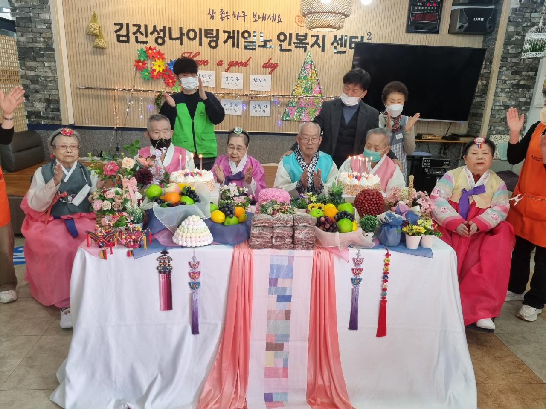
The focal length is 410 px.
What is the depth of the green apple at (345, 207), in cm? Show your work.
Edge pixels: (337, 206), (353, 208)
Physical size ≈ 8.4 cm
Apparent size = sqrt((353 - 337)^2 + (208 - 206)^2) = 16 px
Depth = focal length * physical size / apparent size = 410 * 8.4 / 16 = 215.2 cm
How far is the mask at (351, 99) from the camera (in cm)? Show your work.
Edge pixels: (340, 96), (359, 101)
Physical size ≈ 13.6 cm
Apparent size = sqrt((359 - 340)^2 + (101 - 96)^2) = 20 px
Depth = focal length * physical size / apparent size = 410 * 13.6 / 20 = 278.8 cm
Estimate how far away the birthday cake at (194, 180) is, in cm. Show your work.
Edge pixels: (170, 174), (214, 184)
Physical size ≈ 24.9 cm
Apparent size = sqrt((214 - 170)^2 + (184 - 174)^2) = 45 px
Depth = focal length * physical size / apparent size = 410 * 24.9 / 45 = 226.9 cm
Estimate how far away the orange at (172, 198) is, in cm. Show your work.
Edge pixels: (163, 197), (180, 197)
Physical size ≈ 8.7 cm
Apparent size = 180 - 163 = 17 px
Depth = focal length * physical size / apparent size = 410 * 8.7 / 17 = 209.8 cm
